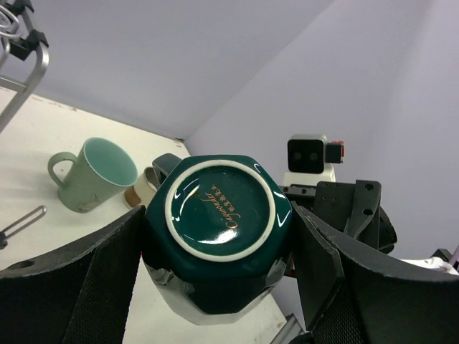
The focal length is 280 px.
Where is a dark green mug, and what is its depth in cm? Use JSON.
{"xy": [216, 252], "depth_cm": 10.8}
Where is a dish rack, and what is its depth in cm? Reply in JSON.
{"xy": [21, 39], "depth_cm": 27.2}
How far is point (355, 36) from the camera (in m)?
0.879
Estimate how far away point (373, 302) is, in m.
0.059
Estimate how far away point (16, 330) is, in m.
0.065
